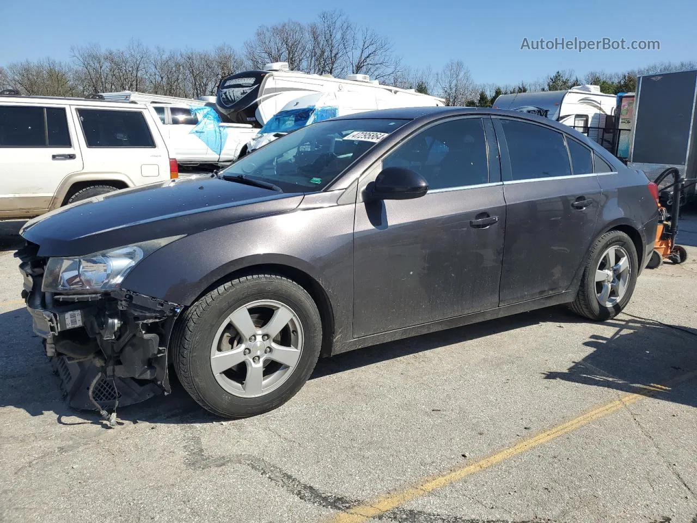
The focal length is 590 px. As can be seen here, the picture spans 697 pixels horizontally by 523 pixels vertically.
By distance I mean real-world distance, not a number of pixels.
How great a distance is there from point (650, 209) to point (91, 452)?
15.4ft

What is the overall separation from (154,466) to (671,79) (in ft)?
42.8

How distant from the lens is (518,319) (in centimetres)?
513

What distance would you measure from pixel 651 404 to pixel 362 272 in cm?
191

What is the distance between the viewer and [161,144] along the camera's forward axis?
8.34 metres

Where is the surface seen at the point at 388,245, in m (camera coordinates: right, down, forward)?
(0.24, -0.09, 3.54)

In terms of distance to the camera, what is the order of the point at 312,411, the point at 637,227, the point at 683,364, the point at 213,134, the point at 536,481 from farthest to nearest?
the point at 213,134, the point at 637,227, the point at 683,364, the point at 312,411, the point at 536,481

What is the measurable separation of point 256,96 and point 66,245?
48.4 feet

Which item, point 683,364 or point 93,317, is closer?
point 93,317

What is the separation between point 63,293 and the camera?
9.49ft

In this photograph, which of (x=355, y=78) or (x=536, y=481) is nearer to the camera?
(x=536, y=481)

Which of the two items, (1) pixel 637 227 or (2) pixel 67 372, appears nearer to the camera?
(2) pixel 67 372

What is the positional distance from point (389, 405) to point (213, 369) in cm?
106

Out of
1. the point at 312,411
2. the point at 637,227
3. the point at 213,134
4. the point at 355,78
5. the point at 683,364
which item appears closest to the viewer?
the point at 312,411

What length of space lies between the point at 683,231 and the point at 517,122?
769cm

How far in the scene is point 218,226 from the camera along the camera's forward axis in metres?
3.06

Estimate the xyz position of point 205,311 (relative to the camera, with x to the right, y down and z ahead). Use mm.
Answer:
(-714, 251, 2949)

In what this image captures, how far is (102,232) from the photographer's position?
9.70ft

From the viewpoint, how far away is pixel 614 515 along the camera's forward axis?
2506 mm

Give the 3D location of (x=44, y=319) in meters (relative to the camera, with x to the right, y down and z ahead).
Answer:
(-1.49, 0.28, 2.90)

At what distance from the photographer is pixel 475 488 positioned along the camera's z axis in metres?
2.66

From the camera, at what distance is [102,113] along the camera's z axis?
8008 millimetres

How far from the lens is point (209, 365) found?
302 centimetres
